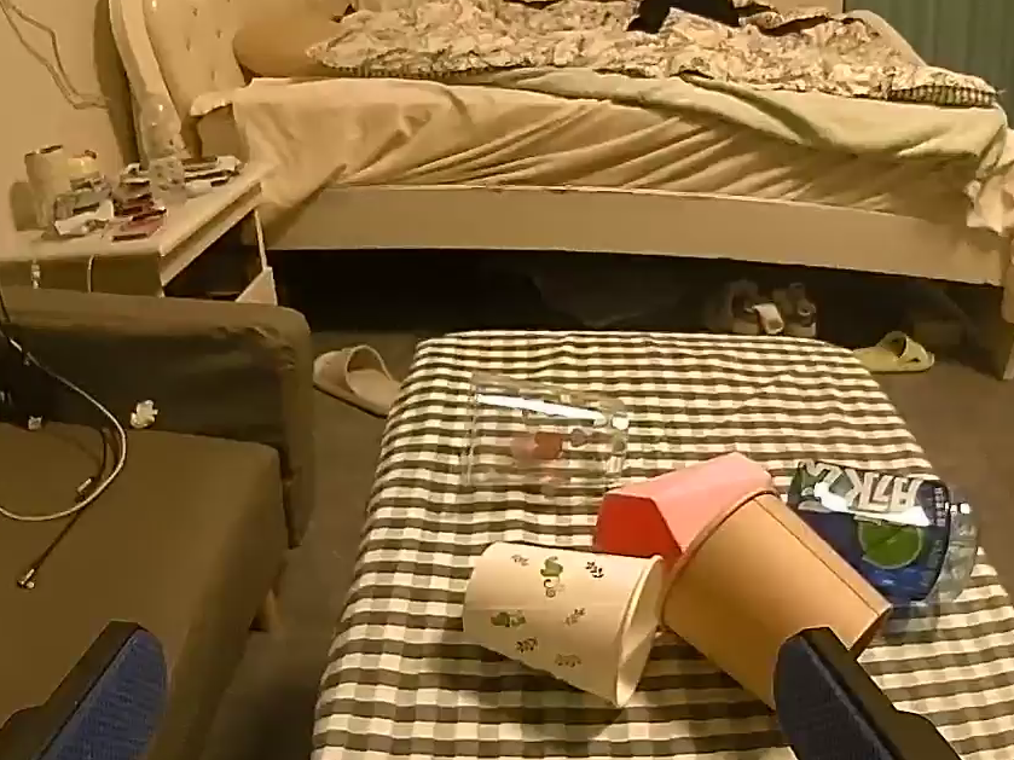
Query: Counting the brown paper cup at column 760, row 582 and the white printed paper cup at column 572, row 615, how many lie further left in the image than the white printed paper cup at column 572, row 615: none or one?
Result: none
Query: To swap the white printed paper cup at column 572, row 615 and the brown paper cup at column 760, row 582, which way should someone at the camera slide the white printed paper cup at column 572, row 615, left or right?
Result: right
